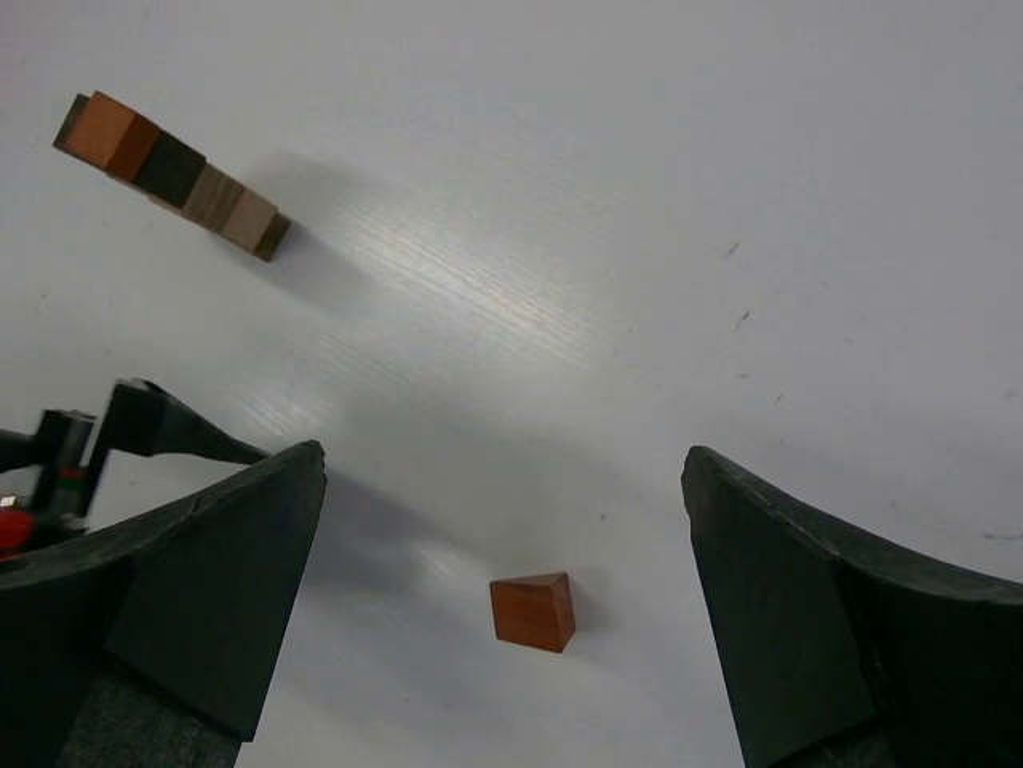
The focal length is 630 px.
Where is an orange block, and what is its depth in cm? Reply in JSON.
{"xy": [112, 136], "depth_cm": 27.7}
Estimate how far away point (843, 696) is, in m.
0.075
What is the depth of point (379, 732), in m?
0.335
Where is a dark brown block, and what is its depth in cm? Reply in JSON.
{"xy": [168, 175], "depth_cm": 30.1}
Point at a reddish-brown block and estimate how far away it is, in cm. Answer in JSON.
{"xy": [534, 616], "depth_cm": 29.4}
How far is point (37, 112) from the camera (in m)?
0.453
